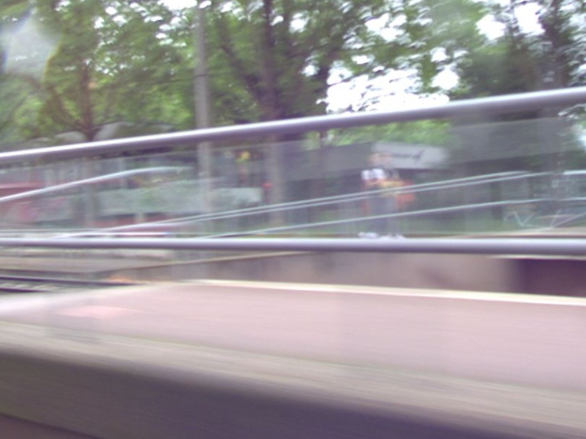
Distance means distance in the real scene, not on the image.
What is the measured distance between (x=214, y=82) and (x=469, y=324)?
25.8 meters

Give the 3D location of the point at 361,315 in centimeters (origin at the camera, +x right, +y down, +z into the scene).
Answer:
(41, 56, 461)

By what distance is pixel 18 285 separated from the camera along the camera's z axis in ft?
61.3

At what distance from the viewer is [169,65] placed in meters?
36.0

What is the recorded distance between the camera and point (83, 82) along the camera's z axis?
29687mm

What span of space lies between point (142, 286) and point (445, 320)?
13133 mm

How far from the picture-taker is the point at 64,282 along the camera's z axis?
142 inches

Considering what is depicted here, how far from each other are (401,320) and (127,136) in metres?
34.8

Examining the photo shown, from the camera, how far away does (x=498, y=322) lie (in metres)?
4.13

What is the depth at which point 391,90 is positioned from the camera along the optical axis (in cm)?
4084

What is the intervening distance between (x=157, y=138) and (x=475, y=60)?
1782cm

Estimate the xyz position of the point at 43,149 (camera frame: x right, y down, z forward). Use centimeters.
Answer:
(-1168, -321, 3625)

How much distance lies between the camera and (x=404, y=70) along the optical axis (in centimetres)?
3826

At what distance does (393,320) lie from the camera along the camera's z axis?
14.5ft

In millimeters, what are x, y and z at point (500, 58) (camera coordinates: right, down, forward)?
(6866, -5175, 25133)

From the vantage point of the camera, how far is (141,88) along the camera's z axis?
37595 mm

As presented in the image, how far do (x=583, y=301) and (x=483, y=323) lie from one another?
25.3 feet
